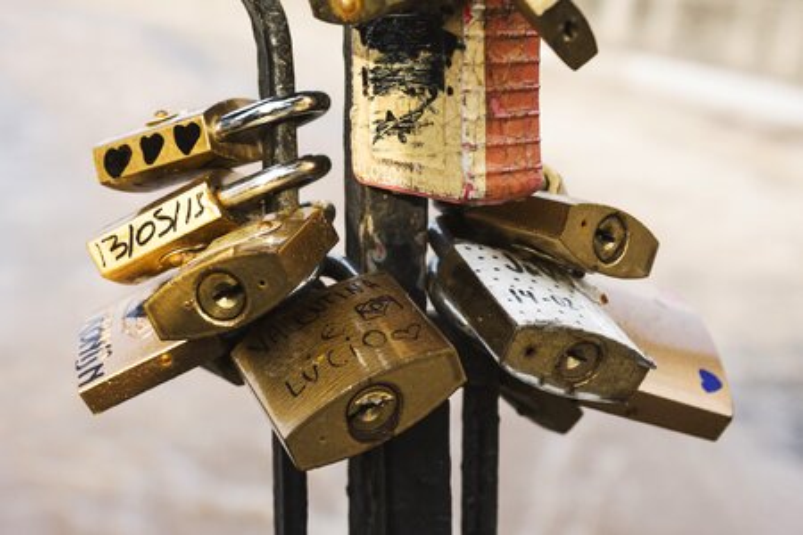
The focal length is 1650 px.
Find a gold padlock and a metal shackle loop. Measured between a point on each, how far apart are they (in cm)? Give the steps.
Gold padlock: at (191, 220), depth ≈ 32.7 cm
Metal shackle loop: at (273, 113), depth ≈ 31.7 cm
Difference in the image plane ≈ 2.6 cm
Depth difference = 32.7 - 31.7 = 1.0 cm
Straight-line distance = √(difference in the image plane² + depth difference²) = √(2.6² + 1.0²) = 2.8 cm
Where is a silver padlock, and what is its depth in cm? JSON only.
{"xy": [538, 321], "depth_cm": 30.9}
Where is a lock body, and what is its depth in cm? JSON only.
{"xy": [347, 368], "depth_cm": 30.7}
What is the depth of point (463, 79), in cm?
30.5
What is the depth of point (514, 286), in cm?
32.0
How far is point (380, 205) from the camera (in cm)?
33.5
